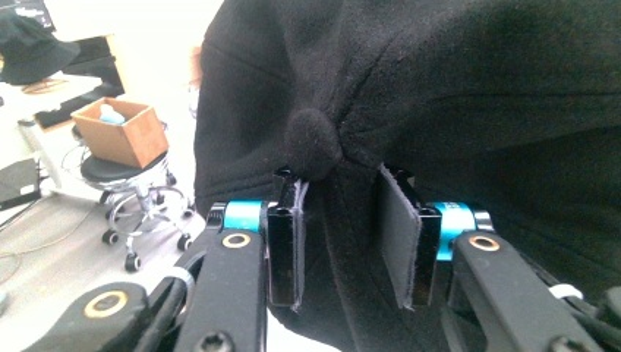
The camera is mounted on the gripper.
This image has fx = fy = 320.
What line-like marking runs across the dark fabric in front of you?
Stitched seams

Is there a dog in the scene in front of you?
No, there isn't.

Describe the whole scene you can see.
A large piece of black fabric, which looks like a hat with a covered button, fills much of the view between my two gripper jaws. Behind it on the left, a brown open box sits on a round wheeled stool with a shiny metal base. Farther back there is a bright, washed-out room with another dark hat at the upper left.

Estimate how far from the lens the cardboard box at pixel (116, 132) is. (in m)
1.0 m

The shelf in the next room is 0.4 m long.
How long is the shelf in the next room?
The shelf in the next room is 0.4 m long.

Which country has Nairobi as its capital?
Kenya

